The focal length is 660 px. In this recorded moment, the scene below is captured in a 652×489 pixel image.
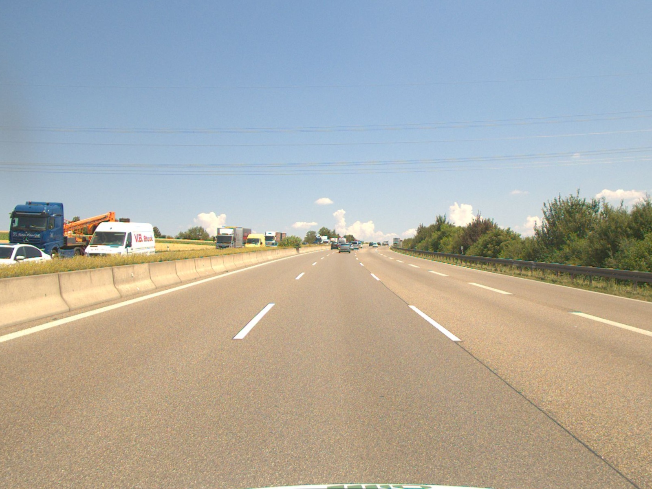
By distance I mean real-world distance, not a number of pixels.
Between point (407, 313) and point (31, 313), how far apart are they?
772 cm

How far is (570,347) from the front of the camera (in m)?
10.1

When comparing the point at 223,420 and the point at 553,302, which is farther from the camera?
the point at 553,302

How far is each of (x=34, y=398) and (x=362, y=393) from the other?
3241 millimetres

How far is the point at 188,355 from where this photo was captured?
9.15 meters

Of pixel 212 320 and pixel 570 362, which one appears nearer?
pixel 570 362

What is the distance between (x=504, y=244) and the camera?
5468cm

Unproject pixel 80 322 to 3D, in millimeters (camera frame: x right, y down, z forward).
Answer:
(-4712, 1424, 12755)

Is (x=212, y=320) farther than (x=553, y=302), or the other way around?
(x=553, y=302)

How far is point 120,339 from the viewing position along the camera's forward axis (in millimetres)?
10547

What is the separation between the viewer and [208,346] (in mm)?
9963

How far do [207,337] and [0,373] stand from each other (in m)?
3.63

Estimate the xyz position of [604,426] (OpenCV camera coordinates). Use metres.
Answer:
(2.45, 1.52, 5.72)

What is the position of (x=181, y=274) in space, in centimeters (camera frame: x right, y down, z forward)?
(-554, 110, 2548)

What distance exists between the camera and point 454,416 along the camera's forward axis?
5959 mm

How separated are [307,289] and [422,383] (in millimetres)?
15001

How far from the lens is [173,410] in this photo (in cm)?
615

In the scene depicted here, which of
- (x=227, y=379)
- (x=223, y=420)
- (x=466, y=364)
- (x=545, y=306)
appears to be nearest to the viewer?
(x=223, y=420)

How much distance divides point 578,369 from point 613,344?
2.62 m

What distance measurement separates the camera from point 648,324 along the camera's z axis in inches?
537

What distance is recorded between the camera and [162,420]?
573 centimetres

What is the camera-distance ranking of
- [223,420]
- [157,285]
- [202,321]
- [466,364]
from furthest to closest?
1. [157,285]
2. [202,321]
3. [466,364]
4. [223,420]

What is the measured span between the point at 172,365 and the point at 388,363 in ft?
9.01
